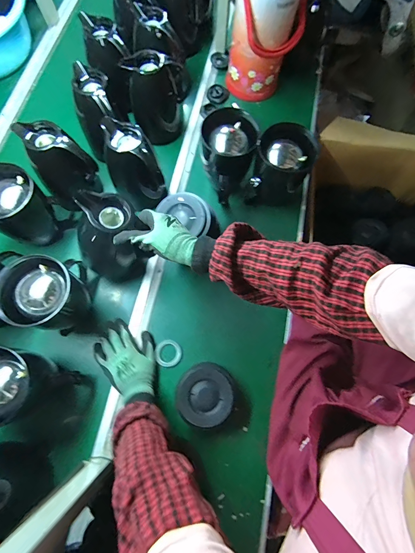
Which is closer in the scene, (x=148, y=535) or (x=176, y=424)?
(x=148, y=535)

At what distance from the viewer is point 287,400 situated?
1.776 ft

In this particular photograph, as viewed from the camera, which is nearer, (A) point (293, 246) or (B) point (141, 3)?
(A) point (293, 246)

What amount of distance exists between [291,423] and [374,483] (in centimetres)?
29.5

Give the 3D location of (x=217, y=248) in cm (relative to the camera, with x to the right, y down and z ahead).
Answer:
(1.5, -4.0, 40.6)

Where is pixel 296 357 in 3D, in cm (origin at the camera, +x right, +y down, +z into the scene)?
(18.2, 16.7, 57.3)

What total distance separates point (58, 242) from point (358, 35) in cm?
163.3

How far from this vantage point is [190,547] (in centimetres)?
26.0

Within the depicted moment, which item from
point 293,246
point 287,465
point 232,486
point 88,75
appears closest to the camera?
point 293,246

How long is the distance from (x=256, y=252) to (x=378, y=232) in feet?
2.593

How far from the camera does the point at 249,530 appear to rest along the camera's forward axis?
1.756 ft

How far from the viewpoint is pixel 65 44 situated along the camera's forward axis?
934 millimetres

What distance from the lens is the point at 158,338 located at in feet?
2.112

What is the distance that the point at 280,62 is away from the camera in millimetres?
765

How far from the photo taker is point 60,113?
95.8cm

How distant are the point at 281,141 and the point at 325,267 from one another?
0.395m

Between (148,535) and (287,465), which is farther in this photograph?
(287,465)

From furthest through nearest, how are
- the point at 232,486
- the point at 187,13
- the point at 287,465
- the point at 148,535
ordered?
the point at 187,13 > the point at 232,486 > the point at 287,465 > the point at 148,535

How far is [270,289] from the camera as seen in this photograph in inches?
15.92

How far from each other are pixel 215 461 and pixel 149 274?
0.437m

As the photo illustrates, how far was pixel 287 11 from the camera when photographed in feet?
2.108

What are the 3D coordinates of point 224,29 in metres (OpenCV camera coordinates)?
(0.049, -0.722, 0.813)

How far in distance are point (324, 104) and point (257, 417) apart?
1.296 metres
